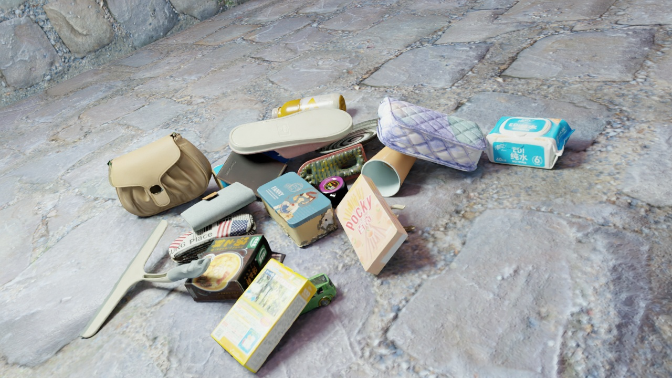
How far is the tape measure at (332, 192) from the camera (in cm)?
91.3
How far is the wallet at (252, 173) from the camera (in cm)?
100.5
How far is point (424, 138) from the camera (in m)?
0.853
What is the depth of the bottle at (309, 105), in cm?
122.9
